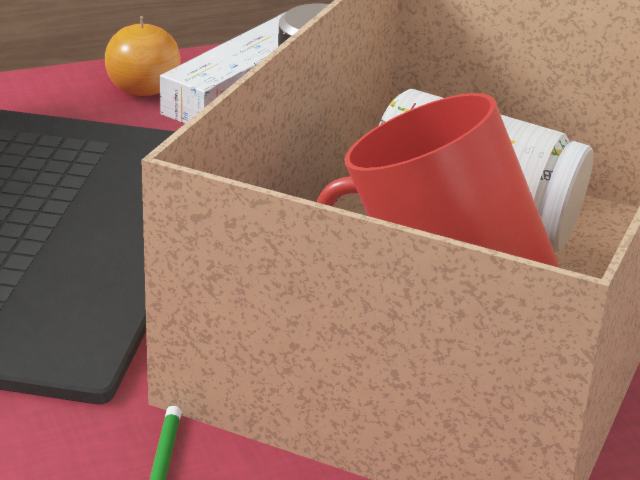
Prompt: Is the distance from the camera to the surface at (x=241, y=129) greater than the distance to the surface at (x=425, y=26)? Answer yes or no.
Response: no

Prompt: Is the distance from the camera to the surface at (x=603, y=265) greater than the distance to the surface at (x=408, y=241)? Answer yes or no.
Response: yes

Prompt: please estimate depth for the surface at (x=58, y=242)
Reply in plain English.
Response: The surface at (x=58, y=242) sits 97.7 centimeters from the camera.

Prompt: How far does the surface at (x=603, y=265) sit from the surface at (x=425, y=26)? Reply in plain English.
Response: From the surface at (x=425, y=26) to the surface at (x=603, y=265) it is 23.2 centimeters.

